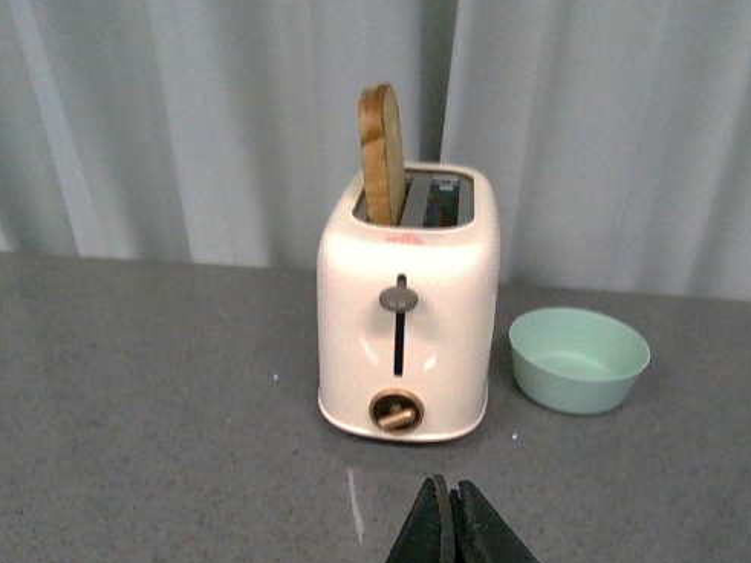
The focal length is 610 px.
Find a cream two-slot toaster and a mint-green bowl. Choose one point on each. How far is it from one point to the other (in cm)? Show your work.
Cream two-slot toaster: at (409, 286), depth ≈ 38.7 cm
Mint-green bowl: at (578, 358), depth ≈ 58.0 cm
Difference in the image plane ≈ 17.3 cm
Depth difference = 58.0 - 38.7 = 19.3 cm
Straight-line distance = √(difference in the image plane² + depth difference²) = √(17.3² + 19.3²) = 25.9 cm
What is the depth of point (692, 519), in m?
0.418
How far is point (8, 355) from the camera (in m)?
0.580
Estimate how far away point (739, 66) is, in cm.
58.2
